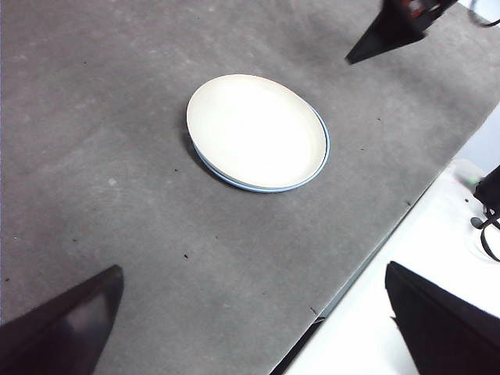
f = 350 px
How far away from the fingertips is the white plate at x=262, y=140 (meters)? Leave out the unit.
0.404
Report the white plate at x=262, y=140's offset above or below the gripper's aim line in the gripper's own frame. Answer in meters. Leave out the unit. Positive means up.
-0.044
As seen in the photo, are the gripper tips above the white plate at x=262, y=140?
no
